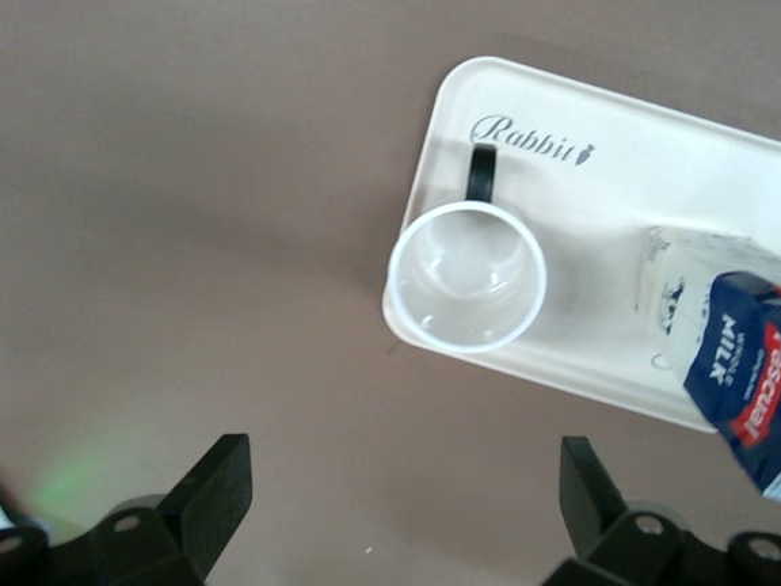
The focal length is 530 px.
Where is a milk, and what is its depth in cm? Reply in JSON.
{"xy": [773, 369], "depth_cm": 22.9}
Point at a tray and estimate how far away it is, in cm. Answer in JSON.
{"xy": [610, 139], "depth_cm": 37.2}
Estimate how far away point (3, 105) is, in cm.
40.8
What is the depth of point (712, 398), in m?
0.273
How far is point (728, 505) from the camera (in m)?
0.443
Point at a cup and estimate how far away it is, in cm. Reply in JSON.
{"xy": [465, 276], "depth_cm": 40.7}
